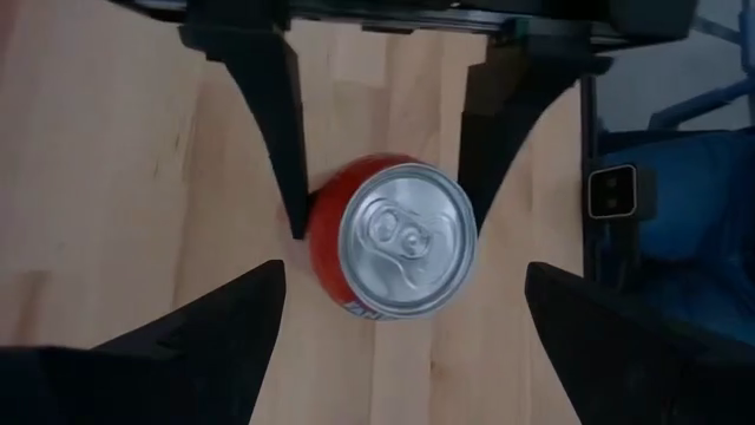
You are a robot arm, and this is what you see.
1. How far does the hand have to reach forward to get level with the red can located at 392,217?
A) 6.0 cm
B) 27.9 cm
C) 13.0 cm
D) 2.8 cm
D) 2.8 cm
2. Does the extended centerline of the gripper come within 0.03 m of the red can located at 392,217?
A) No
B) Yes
B) Yes
